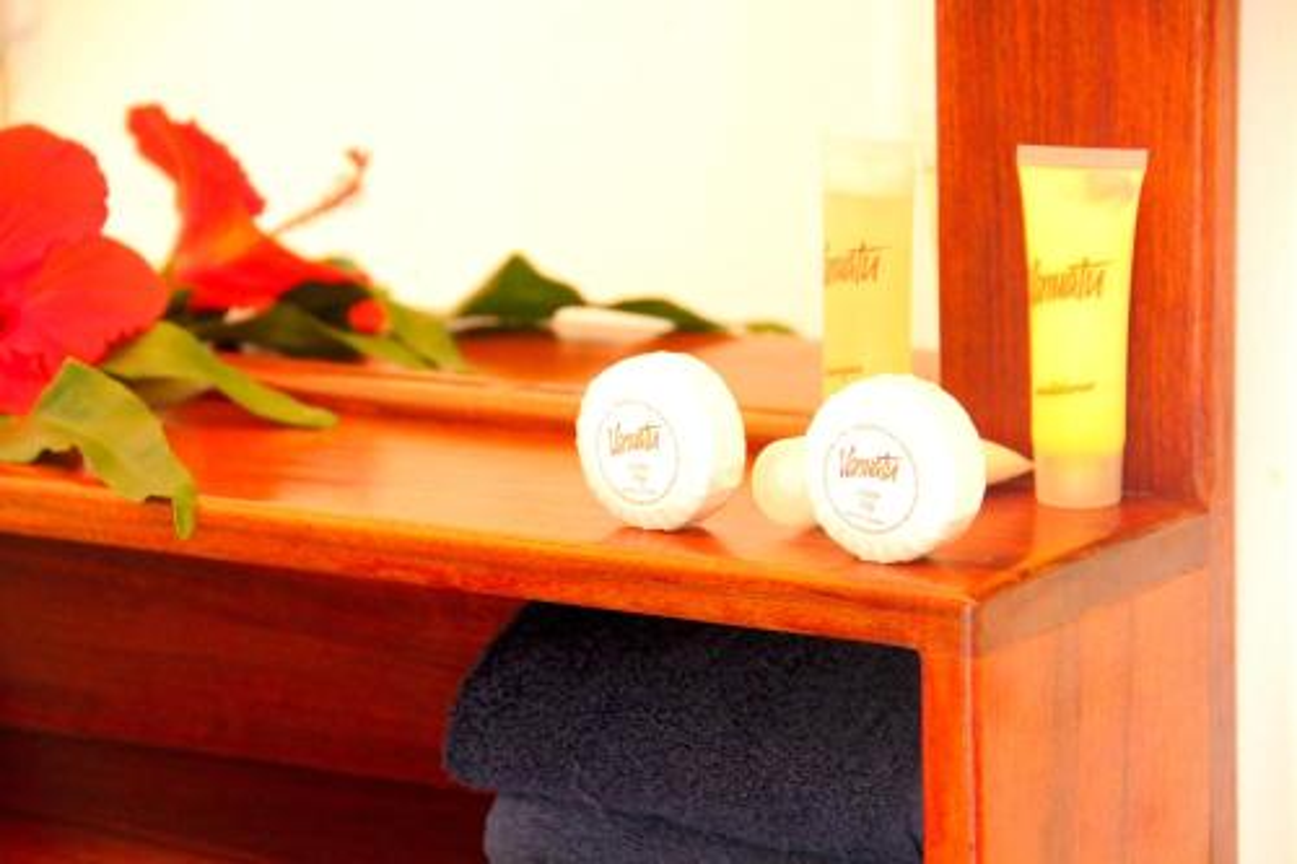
Please, the length of the yellow lotion tube at (x=1080, y=315) (metres)? Return JSON.
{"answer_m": 0.096}
From where this photo was taken, how far away is the folded towel at (x=701, y=730) (metres)? Return JSON.
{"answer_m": 1.032}
What's the distance between the yellow lotion tube at (x=1080, y=315) and the folded towel at (x=701, y=730) (metres)? Return JSON.
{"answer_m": 0.153}
